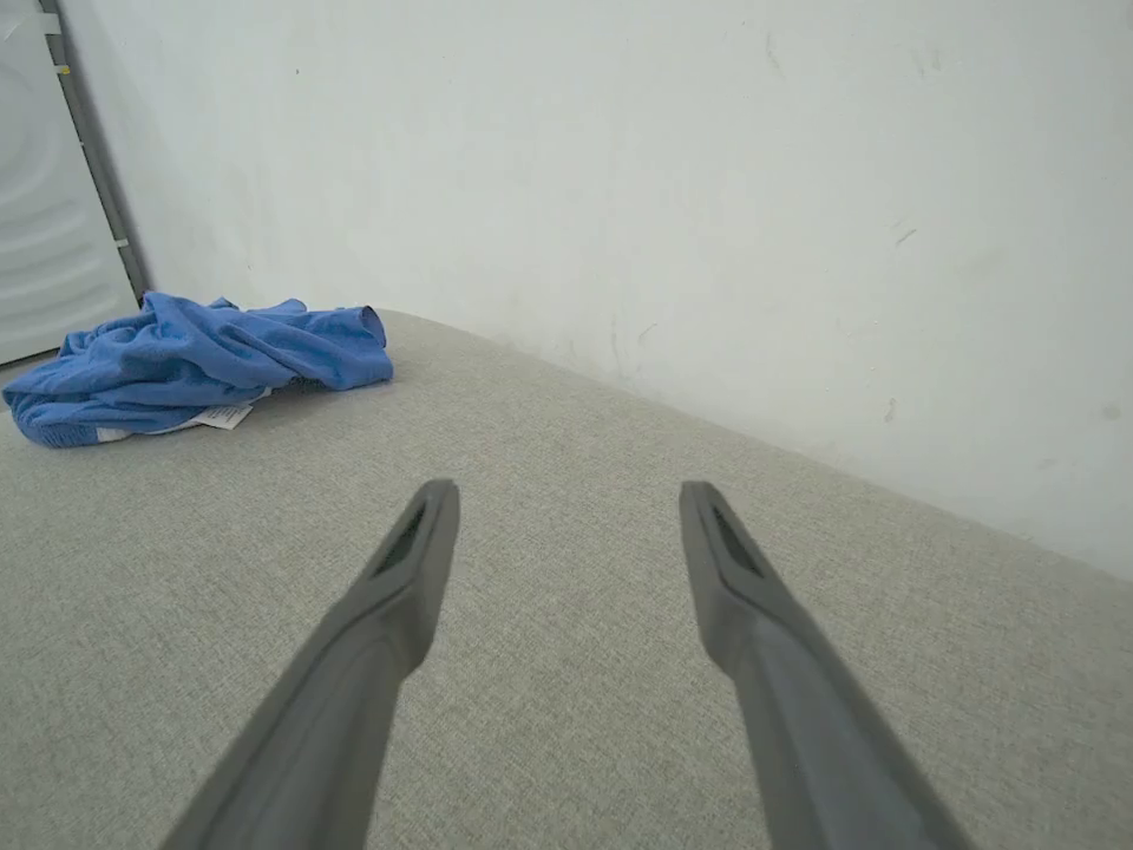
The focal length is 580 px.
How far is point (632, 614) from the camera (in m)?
0.241
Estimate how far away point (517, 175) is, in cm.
59.3
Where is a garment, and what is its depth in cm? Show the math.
Location: (191, 360)
Endpoints: (187, 299), (203, 424)
Apparent size = √((203 − 187)² + (424 − 299)²) = 126 px
Actual size ≈ 7.7 cm
Distance = focal length × actual size / apparent size = 580 × 7.7 / 126 = 35.4 cm
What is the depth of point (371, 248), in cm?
81.7
